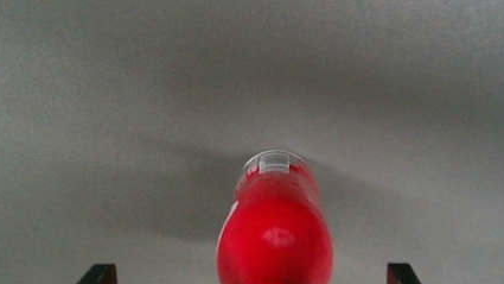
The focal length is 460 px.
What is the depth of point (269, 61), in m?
0.286
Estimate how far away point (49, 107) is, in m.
0.289
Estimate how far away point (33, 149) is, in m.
0.292
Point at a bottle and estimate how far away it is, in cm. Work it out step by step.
Position in the image: (274, 244)
Opposite edges: (218, 274), (331, 274)
Size in the image = 331 - 218 = 113 px
True size ≈ 4.4 cm
Depth = focal length × true size / size in the image = 460 × 4.4 / 113 = 17.9 cm
